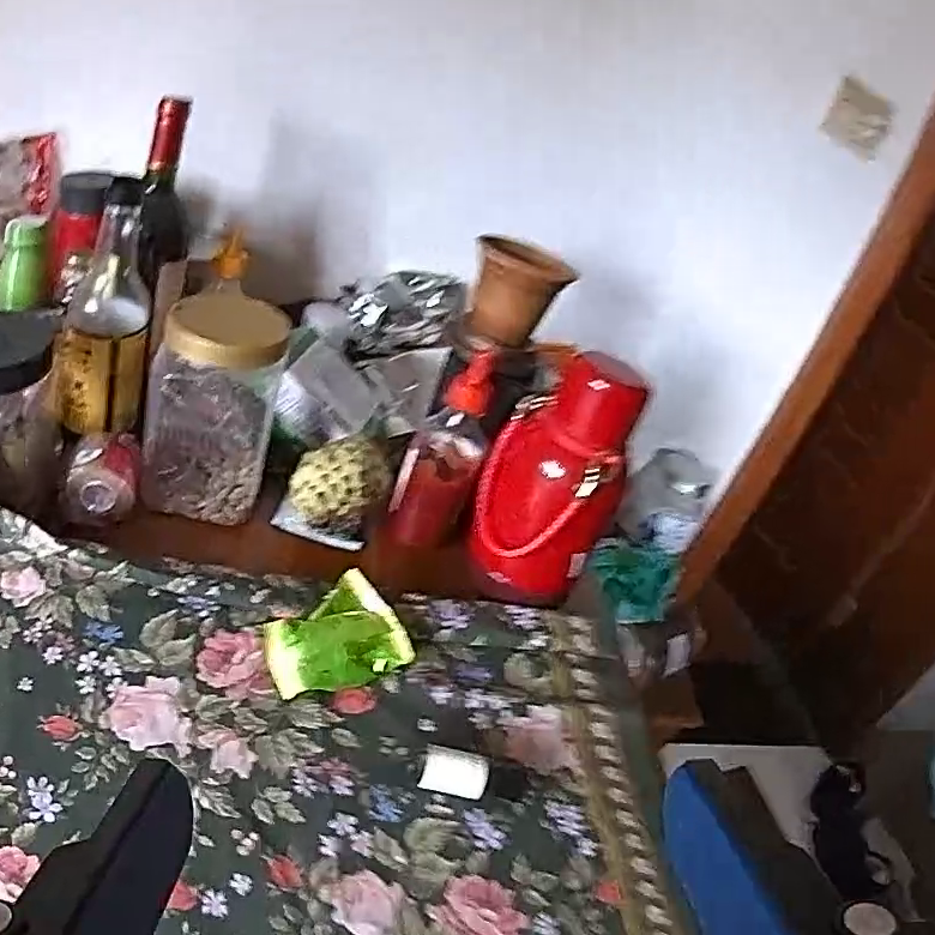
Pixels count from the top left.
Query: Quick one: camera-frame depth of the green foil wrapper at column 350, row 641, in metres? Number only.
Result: 0.478
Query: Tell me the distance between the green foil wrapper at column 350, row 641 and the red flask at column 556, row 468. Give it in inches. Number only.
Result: 7.4
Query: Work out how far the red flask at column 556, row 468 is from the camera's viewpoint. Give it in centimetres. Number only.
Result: 51.2
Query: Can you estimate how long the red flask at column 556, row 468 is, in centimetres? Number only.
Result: 19.9
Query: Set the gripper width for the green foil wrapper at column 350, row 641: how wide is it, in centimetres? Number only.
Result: 5.7
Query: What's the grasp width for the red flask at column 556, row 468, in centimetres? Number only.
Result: 10.1
